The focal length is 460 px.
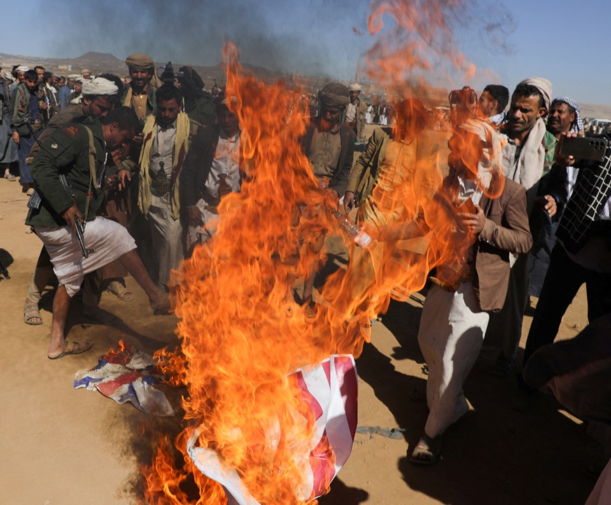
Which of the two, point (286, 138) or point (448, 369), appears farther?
point (286, 138)

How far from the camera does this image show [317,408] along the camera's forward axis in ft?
9.14

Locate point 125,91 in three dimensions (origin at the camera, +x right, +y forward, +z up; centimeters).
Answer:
(-316, 807, 283)

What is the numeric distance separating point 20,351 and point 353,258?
3600 mm

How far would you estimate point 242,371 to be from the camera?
3.05m

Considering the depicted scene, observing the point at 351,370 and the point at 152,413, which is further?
the point at 152,413

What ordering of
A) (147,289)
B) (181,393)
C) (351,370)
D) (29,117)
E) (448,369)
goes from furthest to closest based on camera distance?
1. (29,117)
2. (147,289)
3. (181,393)
4. (448,369)
5. (351,370)

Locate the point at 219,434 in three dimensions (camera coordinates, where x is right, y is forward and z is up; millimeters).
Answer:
(-516, 2754, -1092)

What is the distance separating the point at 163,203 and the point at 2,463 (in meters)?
3.61

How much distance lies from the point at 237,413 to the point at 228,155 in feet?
12.5

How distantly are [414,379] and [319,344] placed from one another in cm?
184

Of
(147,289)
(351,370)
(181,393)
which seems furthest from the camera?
(147,289)

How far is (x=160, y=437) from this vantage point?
3.59m

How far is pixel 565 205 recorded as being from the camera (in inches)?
163

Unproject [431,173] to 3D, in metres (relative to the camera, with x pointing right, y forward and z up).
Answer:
(1.07, 3.93, 0.67)

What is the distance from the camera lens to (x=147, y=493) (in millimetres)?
3066

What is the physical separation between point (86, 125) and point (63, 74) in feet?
123

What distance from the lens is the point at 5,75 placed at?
1424 cm

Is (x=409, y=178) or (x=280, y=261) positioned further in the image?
(x=280, y=261)

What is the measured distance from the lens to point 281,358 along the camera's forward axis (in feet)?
10.3

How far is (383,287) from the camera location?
377 centimetres

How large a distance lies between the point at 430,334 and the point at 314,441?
4.48 ft

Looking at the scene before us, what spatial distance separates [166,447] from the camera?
11.4 feet
